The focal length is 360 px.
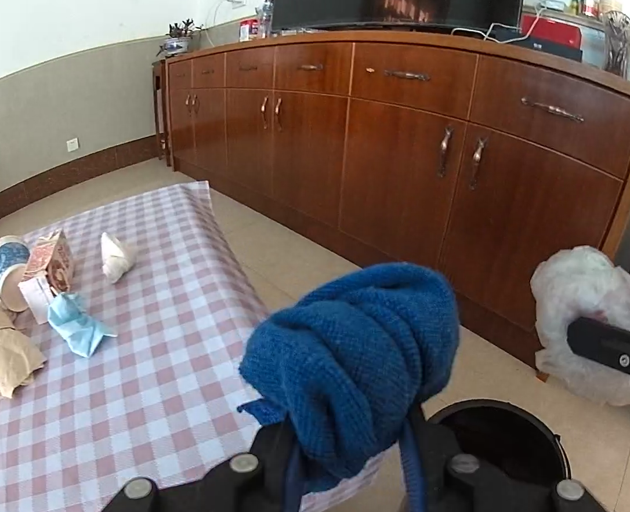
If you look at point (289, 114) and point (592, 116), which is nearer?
point (592, 116)

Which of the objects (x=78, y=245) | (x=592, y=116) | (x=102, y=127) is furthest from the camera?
(x=102, y=127)

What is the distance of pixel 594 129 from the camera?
51.4 centimetres

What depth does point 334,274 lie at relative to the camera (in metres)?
1.16

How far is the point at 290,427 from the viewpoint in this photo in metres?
0.09

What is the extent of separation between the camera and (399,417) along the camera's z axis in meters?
0.09

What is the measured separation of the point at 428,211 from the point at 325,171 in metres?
0.40

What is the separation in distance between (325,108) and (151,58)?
1947 millimetres

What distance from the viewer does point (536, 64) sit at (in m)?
0.56

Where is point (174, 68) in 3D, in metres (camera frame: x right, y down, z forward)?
(-0.850, -1.133, 1.789)

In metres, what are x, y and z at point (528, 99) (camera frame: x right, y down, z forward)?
(0.435, -0.354, 0.605)

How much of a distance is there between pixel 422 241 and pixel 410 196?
130mm

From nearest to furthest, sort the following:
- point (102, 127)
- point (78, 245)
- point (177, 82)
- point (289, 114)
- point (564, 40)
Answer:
point (78, 245) < point (564, 40) < point (289, 114) < point (177, 82) < point (102, 127)

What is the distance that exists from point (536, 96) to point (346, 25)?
88.5cm

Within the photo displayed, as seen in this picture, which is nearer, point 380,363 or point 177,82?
point 380,363

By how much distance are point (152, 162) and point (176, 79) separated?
0.83m

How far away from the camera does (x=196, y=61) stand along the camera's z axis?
1.57 meters

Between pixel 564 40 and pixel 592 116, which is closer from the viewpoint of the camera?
pixel 592 116

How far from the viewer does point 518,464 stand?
0.44 meters

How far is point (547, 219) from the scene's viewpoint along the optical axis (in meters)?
0.66

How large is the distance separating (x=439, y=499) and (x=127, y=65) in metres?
2.84

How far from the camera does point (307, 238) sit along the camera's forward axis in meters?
1.36

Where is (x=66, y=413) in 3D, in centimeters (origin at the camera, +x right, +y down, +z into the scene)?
(-18.8, 10.5, 19.5)
